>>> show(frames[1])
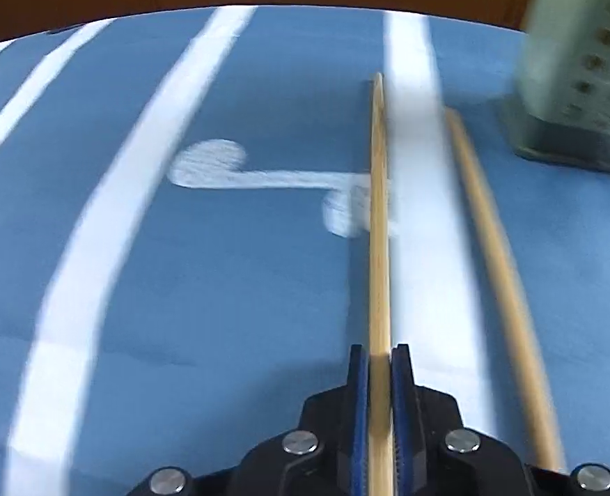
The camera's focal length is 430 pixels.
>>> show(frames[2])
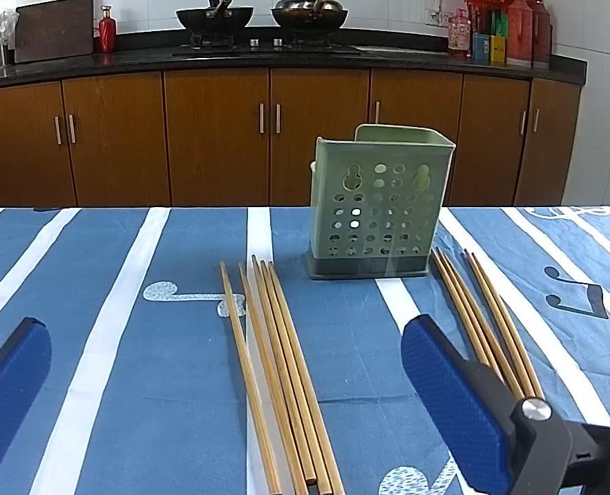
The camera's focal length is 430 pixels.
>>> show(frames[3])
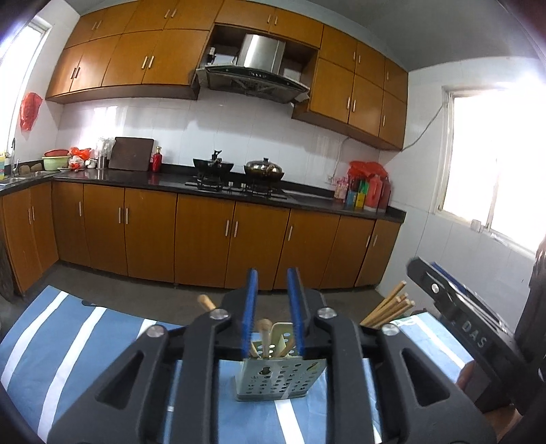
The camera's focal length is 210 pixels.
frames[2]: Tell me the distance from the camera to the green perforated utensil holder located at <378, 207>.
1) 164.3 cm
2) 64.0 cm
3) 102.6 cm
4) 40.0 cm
4
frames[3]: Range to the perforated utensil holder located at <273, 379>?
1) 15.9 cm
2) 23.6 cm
2
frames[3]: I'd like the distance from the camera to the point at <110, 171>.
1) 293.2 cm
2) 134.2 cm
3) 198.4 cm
2
